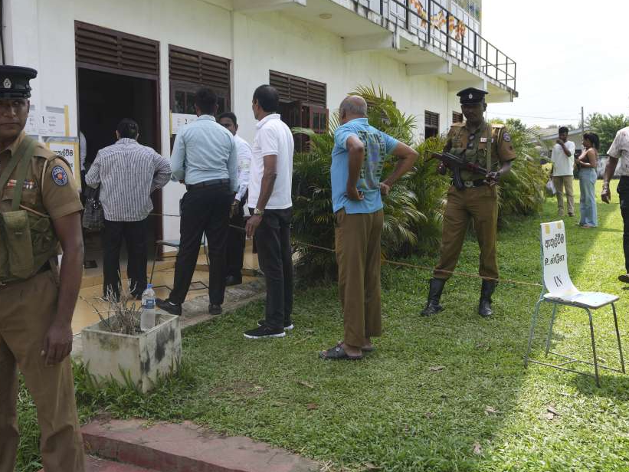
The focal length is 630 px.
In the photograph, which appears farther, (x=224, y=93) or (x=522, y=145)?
(x=522, y=145)

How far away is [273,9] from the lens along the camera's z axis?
8.65m

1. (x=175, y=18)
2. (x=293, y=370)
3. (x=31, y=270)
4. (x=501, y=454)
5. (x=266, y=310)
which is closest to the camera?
(x=31, y=270)

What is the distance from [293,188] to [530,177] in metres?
7.54

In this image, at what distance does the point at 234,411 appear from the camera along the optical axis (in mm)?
3614

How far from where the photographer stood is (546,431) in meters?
3.39

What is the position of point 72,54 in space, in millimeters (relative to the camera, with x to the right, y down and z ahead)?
(-2423, -1814, 6190)

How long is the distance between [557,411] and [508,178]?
8.68 meters

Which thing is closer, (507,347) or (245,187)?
(507,347)

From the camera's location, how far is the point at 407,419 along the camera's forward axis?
11.4 ft

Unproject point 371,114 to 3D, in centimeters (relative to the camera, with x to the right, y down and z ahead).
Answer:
(71, -152, 798)

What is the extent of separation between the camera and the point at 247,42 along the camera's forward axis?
897 centimetres

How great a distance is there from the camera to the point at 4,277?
2.40 m

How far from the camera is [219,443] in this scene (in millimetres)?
3230

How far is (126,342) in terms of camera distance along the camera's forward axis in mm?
3759

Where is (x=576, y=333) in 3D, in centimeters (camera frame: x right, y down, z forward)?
(211, 79, 523)

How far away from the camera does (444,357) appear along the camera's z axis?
15.1 feet

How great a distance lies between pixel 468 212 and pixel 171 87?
3919mm

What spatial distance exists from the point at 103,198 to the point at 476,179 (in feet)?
11.0

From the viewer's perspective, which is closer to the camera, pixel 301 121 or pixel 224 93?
pixel 224 93

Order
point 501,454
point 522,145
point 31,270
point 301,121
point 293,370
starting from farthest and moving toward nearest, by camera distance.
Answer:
point 522,145, point 301,121, point 293,370, point 501,454, point 31,270

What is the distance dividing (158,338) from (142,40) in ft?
14.5

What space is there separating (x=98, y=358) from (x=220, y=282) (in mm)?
1841
